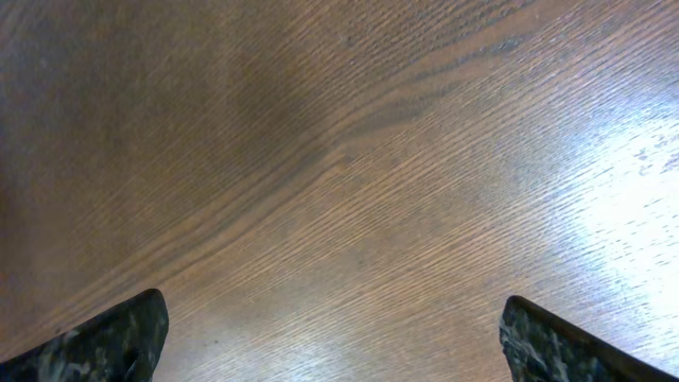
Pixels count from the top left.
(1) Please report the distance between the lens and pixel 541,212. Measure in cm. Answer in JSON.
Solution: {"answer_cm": 17.8}
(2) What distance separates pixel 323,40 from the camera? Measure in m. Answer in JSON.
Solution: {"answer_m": 0.172}
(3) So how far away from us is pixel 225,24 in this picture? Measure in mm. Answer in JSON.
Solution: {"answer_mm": 178}
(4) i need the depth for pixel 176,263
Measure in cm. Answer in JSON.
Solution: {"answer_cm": 23.4}
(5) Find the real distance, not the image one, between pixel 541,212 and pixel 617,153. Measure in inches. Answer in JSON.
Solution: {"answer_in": 1.7}
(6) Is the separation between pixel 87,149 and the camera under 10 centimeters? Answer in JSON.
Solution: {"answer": false}
